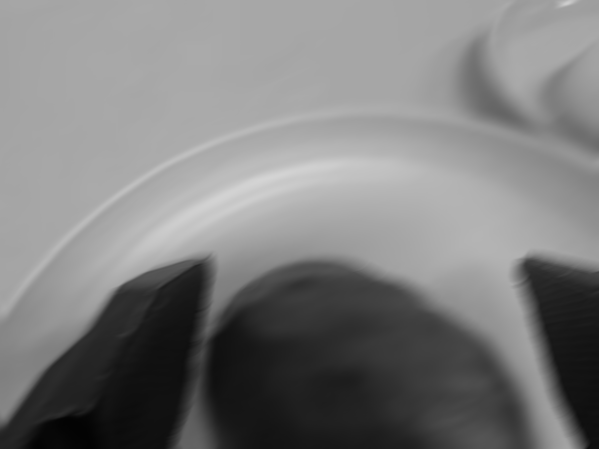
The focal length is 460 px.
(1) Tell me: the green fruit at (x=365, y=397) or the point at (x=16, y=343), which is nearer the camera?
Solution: green fruit at (x=365, y=397)
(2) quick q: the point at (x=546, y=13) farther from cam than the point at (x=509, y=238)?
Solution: yes
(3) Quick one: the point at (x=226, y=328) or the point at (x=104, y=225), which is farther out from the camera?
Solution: point at (x=104, y=225)
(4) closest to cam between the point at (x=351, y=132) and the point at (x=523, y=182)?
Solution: point at (x=523, y=182)
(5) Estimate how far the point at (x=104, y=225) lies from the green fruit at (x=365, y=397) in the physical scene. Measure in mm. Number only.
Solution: 117
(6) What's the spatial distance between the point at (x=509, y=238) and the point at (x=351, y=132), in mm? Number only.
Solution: 73
